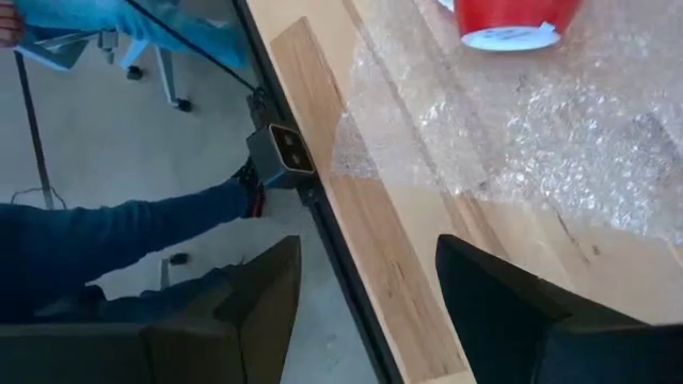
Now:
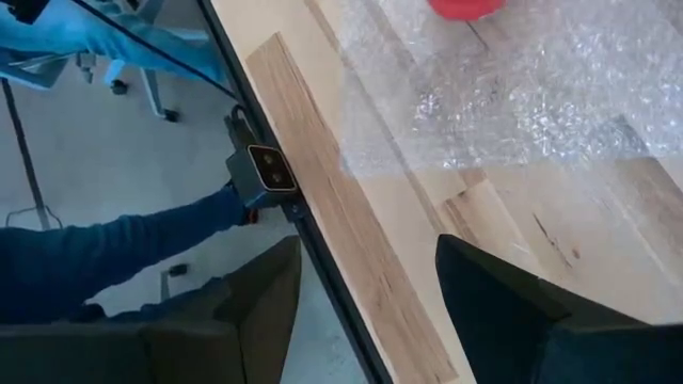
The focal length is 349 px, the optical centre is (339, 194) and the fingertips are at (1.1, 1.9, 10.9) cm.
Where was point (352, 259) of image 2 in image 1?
[366, 245]
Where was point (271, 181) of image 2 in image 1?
[290, 162]
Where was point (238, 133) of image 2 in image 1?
[260, 112]
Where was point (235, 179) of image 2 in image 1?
[253, 159]
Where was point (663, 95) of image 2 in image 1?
out of view
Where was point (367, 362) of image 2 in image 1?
[375, 350]
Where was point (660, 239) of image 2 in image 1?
out of view
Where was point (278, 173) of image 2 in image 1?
[297, 154]
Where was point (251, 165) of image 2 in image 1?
[271, 144]
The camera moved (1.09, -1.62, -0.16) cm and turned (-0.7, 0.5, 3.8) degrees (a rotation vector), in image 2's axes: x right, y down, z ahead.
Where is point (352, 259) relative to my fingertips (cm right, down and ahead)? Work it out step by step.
Match in image 1: (366, 245)
Lens distortion: small
Corrected for the turn = (366, 245) rotated by (0.7, -0.5, -3.8) degrees = (366, 239)
Shift in y = 239 - 259 = -20 px
Pixels from centre = 239 - 194 = 45 px
Depth = (focal length × move down - pixels from centre × move ahead) / shift = (349 × (-1.62) - 45 × (-0.16)) / (-20) = (-565.38 - (-7.2)) / (-20) = -558.18 / (-20) = 27.9 cm
Right of the camera = (x - centre x) × depth / focal length = (352 - 339) × 27.9 / 349 = 1.0 cm
Down from the camera = (y - centre y) × depth / focal length = (259 - 194) × 27.9 / 349 = 5.2 cm
From the fingertips = (right, down, depth) - fingertips = (1.0, 5.2, 27.9) - (1.1, 1.9, 10.9) = (-0.1, 3.3, 17.0) cm
Would the fingertips close on that exact spot? no
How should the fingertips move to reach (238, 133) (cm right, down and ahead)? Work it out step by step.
Match in image 1: (260, 112)
Lens distortion: small
Corrected for the turn = (260, 112) rotated by (0.7, -0.5, -3.8) degrees = (251, 113)
Shift in y = 113 - 133 = -20 px
Pixels from centre = 113 - 194 = -81 px
Depth = (focal length × move down - pixels from centre × move ahead) / shift = (349 × (-1.62) - (-81) × (-0.16)) / (-20) = (-565.38 - 12.96) / (-20) = -578.34 / (-20) = 28.9 cm
Right of the camera = (x - centre x) × depth / focal length = (238 - 339) × 28.9 / 349 = -8.4 cm
Down from the camera = (y - centre y) × depth / focal length = (133 - 194) × 28.9 / 349 = -5.1 cm
From the fingertips = (right, down, depth) - fingertips = (-8.4, -5.1, 28.9) - (1.1, 1.9, 10.9) = (-9.5, -7.0, 18.0) cm
Would the fingertips close on that exact spot? no
